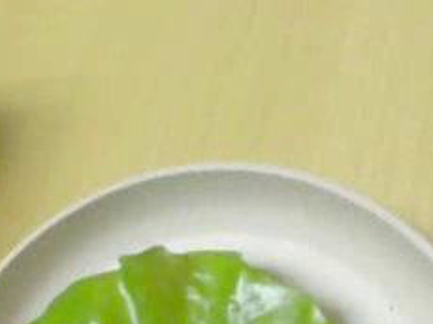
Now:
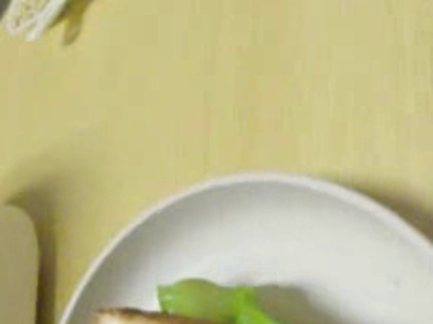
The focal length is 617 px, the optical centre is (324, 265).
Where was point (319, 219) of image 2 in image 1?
[340, 229]
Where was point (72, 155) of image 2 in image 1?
[39, 96]
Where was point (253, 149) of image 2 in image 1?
[257, 147]
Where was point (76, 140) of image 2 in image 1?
[48, 83]
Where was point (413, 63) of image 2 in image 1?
out of view
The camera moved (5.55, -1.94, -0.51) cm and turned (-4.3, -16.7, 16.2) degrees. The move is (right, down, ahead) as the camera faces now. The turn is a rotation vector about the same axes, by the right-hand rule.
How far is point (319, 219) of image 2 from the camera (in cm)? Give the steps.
Match in image 1: (340, 229)
Lens distortion: too large to triangulate
Depth ≈ 19.9 cm
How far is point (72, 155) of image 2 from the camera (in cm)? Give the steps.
Match in image 1: (39, 96)
Lens distortion: too large to triangulate
Depth ≈ 33.0 cm
